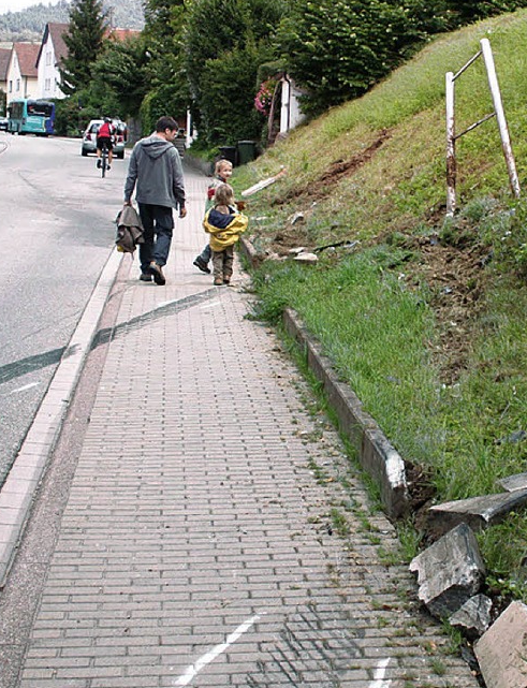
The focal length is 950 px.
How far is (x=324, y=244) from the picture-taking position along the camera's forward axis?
10862 mm

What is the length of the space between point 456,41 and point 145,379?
1454cm

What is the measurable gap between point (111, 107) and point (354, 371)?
6722cm

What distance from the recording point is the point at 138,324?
30.5 ft

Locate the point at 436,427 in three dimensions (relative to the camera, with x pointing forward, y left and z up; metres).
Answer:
(5.29, -0.96, -0.46)

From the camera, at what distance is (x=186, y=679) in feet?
11.4

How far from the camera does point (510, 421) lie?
5.07 meters

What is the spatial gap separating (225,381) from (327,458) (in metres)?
1.85

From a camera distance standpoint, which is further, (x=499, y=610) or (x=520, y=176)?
(x=520, y=176)

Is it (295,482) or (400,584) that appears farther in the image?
(295,482)

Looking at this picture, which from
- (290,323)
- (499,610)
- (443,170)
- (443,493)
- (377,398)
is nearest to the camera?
(499,610)

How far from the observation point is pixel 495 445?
16.2ft

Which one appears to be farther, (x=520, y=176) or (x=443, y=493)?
(x=520, y=176)

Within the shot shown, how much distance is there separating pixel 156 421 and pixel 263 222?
28.0 feet

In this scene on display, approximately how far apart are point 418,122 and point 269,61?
722 inches

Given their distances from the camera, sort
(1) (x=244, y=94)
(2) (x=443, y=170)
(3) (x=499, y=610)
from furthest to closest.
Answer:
(1) (x=244, y=94) > (2) (x=443, y=170) > (3) (x=499, y=610)

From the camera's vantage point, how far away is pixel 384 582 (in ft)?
13.8

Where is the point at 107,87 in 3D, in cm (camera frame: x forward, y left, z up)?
(6898, 1136, 1872)

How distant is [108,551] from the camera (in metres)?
4.49

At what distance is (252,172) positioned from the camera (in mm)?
23441

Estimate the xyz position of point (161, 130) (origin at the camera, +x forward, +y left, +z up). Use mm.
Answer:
(11112, 1197, 2506)

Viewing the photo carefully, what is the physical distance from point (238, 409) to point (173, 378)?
3.11 feet

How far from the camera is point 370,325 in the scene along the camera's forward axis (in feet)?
24.1
